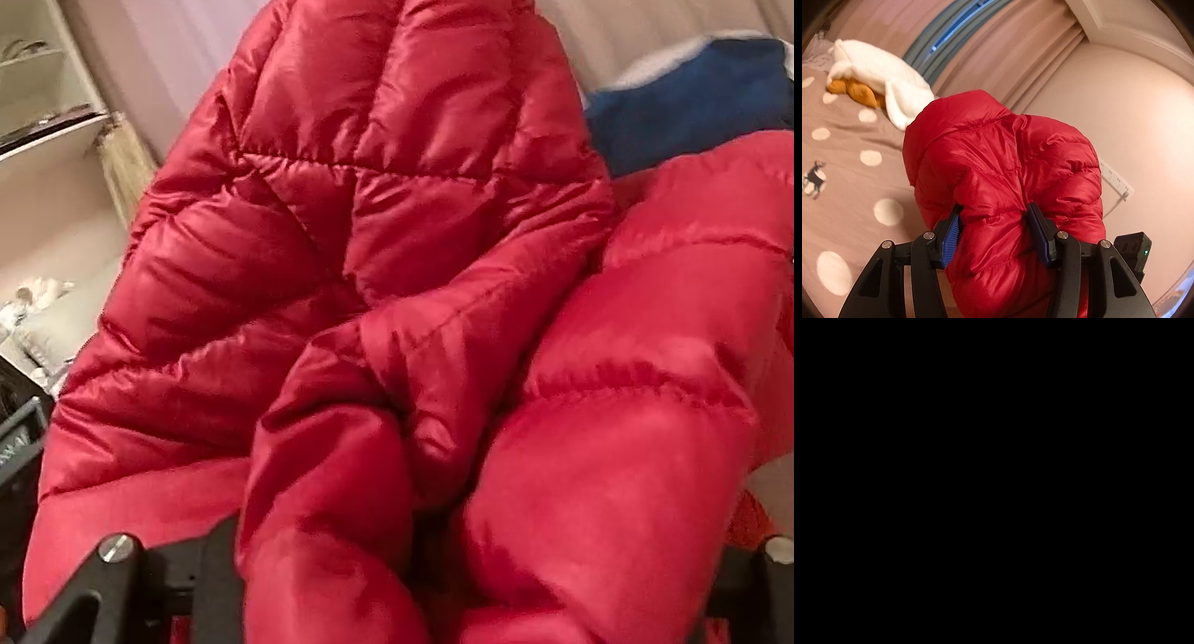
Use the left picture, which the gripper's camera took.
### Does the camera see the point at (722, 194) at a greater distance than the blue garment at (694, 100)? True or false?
False.

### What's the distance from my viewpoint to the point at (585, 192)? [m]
Depth: 0.105 meters.

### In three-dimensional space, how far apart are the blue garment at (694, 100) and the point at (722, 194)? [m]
It's about 0.482 meters.

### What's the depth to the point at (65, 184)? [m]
Roughly 1.632 meters from the viewpoint.

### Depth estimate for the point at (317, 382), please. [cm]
Depth: 9.1 centimeters.

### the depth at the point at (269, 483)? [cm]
7.6 centimeters.

